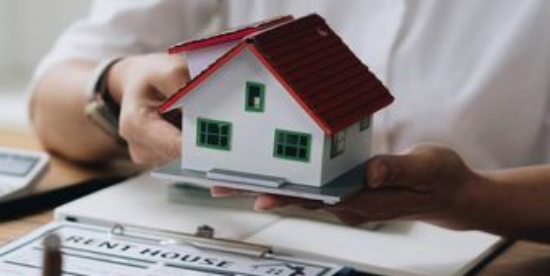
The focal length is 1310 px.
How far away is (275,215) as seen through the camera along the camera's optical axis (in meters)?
1.28

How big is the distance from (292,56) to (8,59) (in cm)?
226

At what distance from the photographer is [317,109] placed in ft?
3.42

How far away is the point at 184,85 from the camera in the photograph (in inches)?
46.3

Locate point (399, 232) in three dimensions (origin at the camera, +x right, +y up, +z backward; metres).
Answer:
(0.12, -0.09, -1.22)

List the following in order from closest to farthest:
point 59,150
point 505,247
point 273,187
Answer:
point 273,187
point 505,247
point 59,150

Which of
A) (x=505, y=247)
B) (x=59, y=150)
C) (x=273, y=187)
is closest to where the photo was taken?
(x=273, y=187)

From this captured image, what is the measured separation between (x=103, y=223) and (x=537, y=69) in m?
0.64

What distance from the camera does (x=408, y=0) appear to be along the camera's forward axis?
161cm

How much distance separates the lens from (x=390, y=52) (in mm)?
1609

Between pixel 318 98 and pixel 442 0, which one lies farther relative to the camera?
pixel 442 0

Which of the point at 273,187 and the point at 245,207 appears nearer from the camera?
the point at 273,187

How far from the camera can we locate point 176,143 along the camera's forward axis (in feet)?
3.78

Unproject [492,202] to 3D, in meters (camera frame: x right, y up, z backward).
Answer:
(0.20, -0.06, -1.20)

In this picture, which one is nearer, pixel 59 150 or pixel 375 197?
pixel 375 197

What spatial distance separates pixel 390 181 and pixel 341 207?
0.06 meters

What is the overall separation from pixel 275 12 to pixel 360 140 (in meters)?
0.57

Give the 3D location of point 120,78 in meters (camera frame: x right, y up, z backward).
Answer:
(-0.16, 0.06, -1.35)

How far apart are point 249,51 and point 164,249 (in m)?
0.20

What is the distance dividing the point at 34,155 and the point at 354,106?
47cm

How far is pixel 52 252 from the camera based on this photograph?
0.76 m

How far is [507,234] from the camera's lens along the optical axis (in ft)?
4.04

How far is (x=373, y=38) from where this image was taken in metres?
1.62
